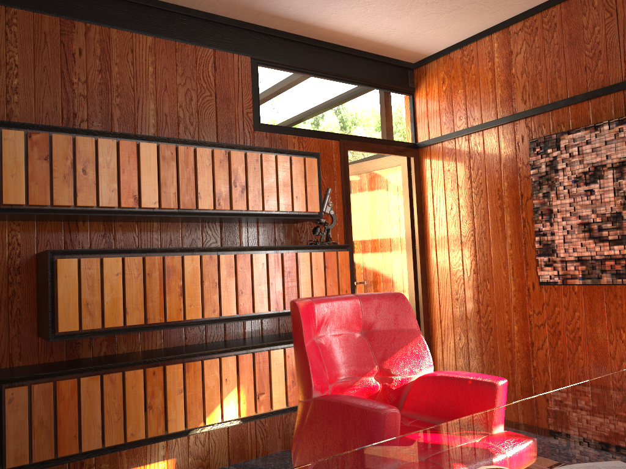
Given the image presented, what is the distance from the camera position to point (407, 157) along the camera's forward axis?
13.4 ft

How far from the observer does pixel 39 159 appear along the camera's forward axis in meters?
2.30

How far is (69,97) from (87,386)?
4.60 ft

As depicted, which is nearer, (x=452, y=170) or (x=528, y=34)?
(x=528, y=34)

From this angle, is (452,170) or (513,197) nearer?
(513,197)

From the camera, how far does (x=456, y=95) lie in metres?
3.77

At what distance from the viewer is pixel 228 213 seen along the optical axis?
9.25 ft

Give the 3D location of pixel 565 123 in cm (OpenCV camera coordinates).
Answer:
(145, -64, 312)

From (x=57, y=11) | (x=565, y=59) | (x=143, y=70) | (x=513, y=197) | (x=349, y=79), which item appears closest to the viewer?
(x=57, y=11)

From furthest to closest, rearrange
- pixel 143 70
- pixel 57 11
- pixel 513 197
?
pixel 513 197 > pixel 143 70 > pixel 57 11

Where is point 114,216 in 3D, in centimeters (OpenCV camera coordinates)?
(-92, -8, 251)

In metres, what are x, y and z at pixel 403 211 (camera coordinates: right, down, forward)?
(0.69, -0.17, 4.11)

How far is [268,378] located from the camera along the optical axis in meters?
2.84

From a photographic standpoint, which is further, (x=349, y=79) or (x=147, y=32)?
(x=349, y=79)

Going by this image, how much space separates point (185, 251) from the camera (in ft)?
8.75

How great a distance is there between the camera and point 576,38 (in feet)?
10.1

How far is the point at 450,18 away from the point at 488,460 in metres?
2.89

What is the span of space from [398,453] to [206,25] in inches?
106

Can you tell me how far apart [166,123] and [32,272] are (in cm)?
103

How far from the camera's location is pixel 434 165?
3936 mm

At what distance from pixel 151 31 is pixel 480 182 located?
7.33 feet

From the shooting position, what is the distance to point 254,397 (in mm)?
2815

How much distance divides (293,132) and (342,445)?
2.21m
